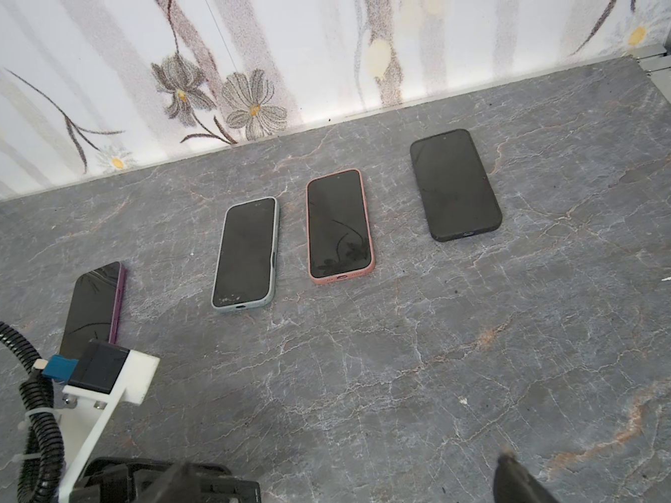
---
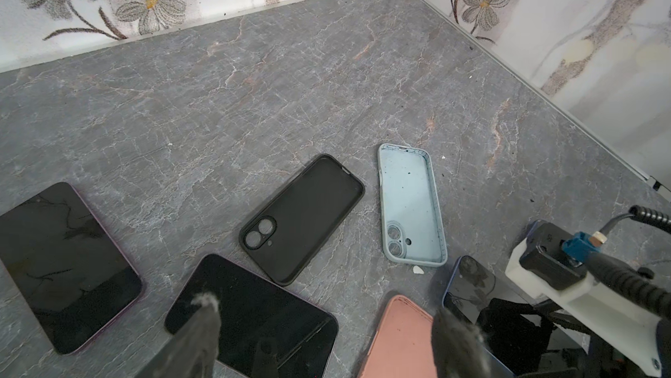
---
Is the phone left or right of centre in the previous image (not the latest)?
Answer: right
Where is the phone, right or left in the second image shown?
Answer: left
